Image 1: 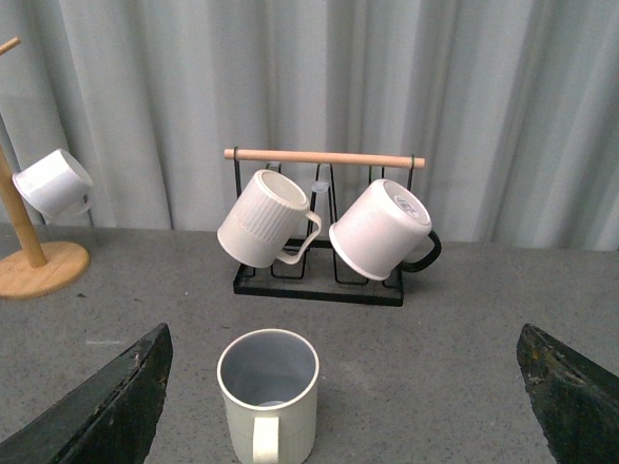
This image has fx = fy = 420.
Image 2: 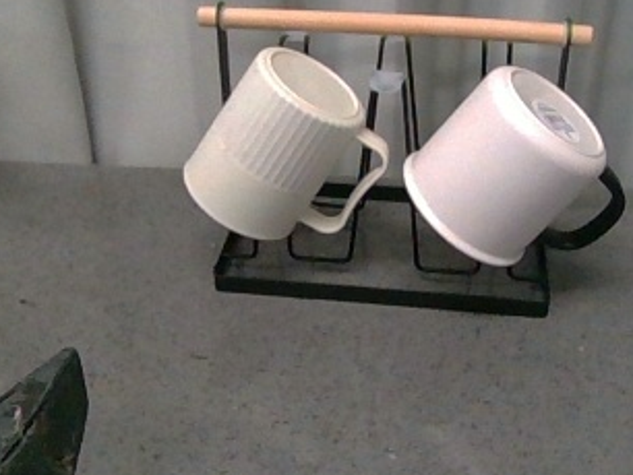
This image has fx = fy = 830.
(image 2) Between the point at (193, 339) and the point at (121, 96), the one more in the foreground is the point at (193, 339).
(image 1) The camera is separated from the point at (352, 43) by 58.8 cm.
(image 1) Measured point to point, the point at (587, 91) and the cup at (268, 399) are 56.7 cm apart.
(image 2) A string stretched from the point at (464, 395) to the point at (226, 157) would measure 19.8 cm.
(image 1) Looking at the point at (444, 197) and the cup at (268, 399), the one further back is the point at (444, 197).
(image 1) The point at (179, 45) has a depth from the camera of 56.7 cm.
